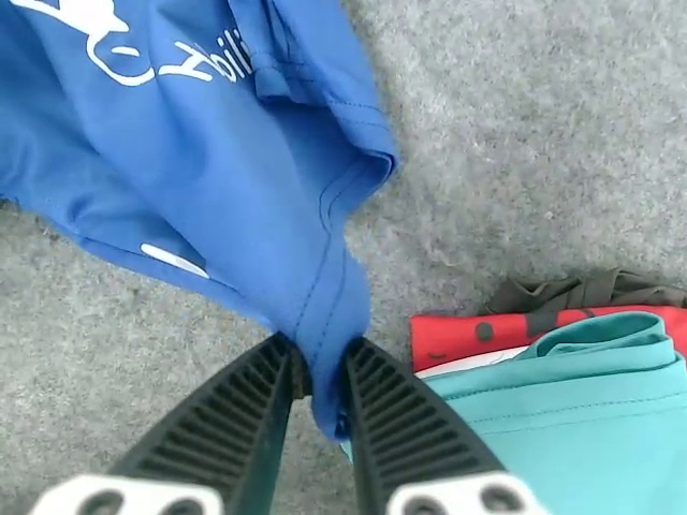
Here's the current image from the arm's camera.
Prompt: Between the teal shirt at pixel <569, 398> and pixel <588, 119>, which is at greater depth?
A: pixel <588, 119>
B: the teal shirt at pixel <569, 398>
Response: A

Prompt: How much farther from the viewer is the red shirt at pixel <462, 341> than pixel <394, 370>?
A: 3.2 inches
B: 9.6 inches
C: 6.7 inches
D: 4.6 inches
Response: D

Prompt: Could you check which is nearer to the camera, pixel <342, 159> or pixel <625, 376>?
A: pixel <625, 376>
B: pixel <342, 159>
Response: A

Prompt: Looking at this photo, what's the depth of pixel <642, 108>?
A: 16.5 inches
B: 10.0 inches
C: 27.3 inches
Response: B

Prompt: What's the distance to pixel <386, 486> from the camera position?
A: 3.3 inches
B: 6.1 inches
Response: A

